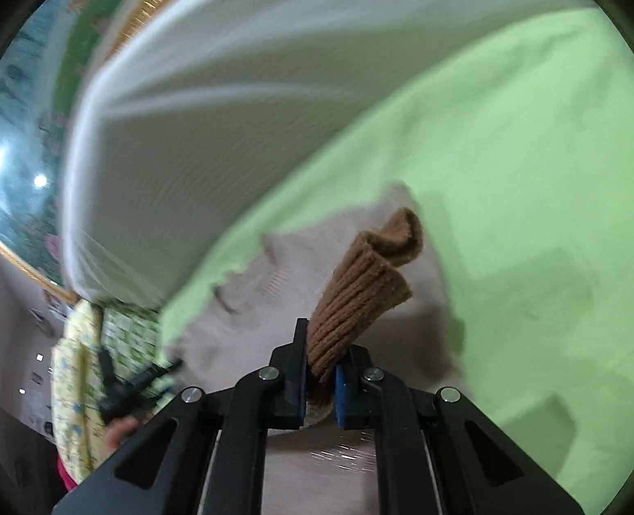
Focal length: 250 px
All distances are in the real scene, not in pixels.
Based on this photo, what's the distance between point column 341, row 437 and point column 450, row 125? 29.6 cm.
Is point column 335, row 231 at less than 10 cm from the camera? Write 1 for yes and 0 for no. 0
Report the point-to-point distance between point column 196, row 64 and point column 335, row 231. 25.0 cm.
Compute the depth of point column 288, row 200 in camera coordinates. 28.8 cm.
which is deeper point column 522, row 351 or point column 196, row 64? Point column 196, row 64.
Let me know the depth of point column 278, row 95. 24.2 cm.
